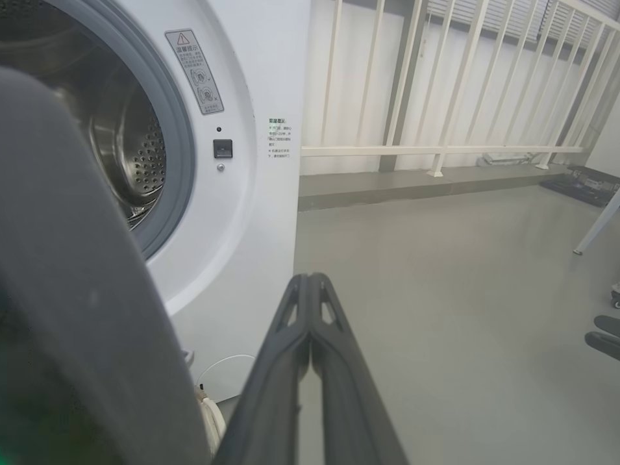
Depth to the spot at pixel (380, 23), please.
119.1 cm, roughly.
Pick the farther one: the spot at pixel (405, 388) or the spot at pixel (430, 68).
It would be the spot at pixel (430, 68).
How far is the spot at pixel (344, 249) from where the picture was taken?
Looks like 109.8 cm.
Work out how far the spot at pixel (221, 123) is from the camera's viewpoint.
Around 35.2 cm.
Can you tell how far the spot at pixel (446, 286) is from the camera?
Approximately 95.1 cm.
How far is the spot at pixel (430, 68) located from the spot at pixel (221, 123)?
Looks like 128.9 cm.
